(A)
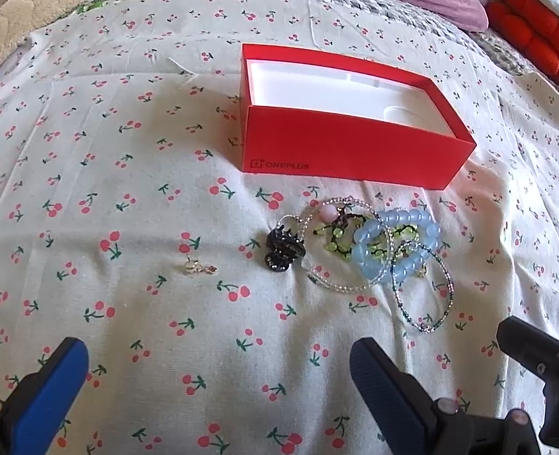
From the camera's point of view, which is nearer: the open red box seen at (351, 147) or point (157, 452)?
point (157, 452)
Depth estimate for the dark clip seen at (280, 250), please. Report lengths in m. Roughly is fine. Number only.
0.18
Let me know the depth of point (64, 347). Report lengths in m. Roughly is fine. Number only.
0.08
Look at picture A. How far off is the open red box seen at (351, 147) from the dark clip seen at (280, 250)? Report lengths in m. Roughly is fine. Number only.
0.09
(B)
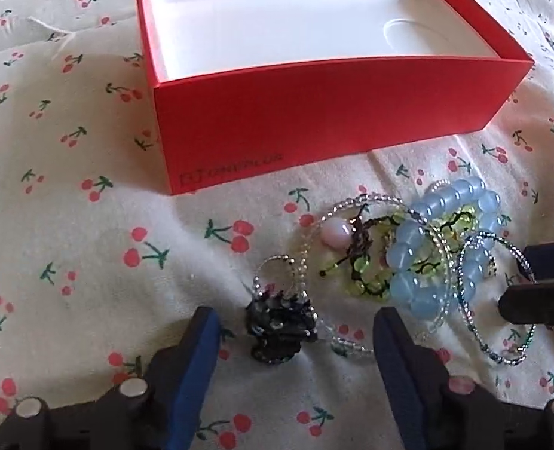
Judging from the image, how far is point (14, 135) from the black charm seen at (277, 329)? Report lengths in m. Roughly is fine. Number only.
0.14
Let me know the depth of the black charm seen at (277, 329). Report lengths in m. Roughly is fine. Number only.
0.12
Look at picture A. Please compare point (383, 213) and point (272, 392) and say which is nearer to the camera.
point (272, 392)
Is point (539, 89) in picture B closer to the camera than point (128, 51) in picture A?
Yes
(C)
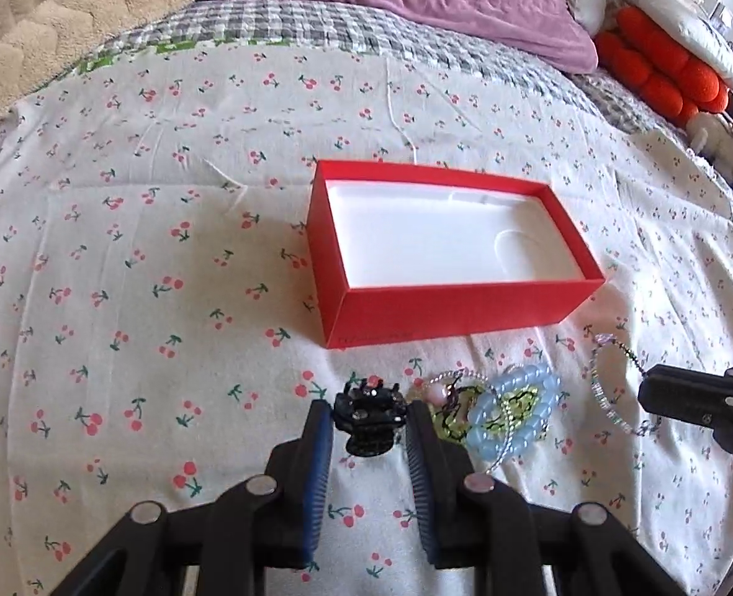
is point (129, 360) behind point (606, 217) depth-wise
No
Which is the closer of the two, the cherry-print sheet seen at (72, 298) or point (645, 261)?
cherry-print sheet seen at (72, 298)
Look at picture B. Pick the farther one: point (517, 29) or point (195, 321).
point (517, 29)
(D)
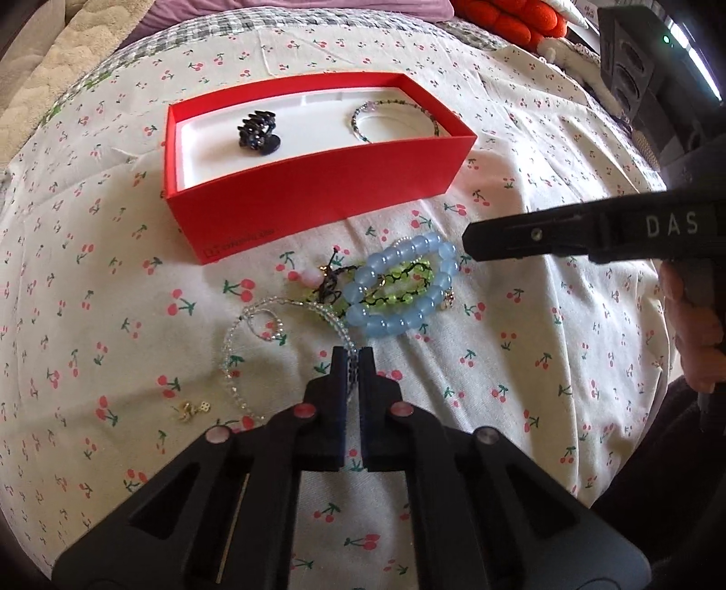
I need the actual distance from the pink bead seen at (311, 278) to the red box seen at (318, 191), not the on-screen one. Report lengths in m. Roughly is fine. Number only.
0.05
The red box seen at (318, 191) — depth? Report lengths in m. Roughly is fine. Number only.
0.14
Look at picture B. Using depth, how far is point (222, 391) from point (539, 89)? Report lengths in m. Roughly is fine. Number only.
0.26
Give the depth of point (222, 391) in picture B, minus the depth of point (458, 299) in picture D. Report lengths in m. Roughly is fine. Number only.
-0.05
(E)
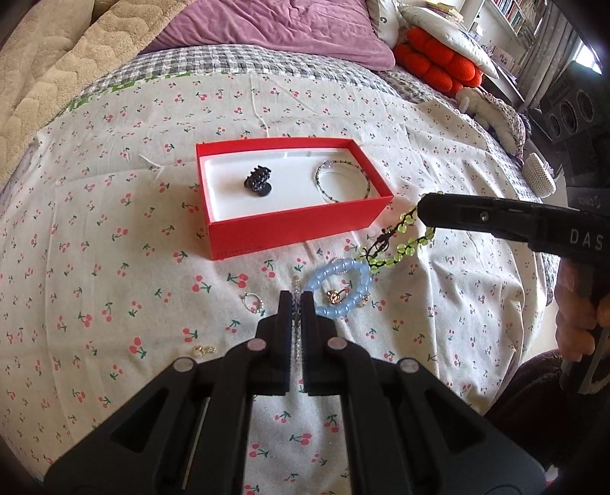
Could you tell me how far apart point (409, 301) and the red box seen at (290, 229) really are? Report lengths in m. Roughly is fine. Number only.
0.15
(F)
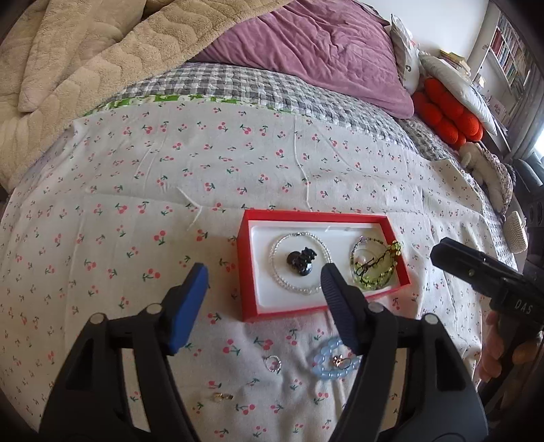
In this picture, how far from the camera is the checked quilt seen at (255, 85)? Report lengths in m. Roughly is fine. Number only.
0.35
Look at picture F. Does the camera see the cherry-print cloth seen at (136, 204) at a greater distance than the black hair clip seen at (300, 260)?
Yes
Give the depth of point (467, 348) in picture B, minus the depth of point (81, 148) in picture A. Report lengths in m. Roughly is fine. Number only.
-0.08
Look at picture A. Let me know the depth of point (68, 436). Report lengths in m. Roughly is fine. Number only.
0.11
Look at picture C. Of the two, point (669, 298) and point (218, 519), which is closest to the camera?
point (218, 519)
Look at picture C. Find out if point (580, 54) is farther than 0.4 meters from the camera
Yes
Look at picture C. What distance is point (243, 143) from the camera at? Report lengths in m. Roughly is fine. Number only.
0.26
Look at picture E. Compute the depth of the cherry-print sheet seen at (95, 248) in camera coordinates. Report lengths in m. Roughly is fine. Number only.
0.17
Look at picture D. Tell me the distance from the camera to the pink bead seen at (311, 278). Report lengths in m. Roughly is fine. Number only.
0.15
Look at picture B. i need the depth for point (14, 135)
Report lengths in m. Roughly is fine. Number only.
0.13
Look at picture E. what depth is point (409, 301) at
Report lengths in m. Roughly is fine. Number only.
0.22
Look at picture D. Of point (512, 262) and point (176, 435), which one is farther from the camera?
point (512, 262)
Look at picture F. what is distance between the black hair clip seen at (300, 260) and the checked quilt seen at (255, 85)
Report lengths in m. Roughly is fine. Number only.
0.34
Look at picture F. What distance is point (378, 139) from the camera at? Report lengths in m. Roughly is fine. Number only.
0.38
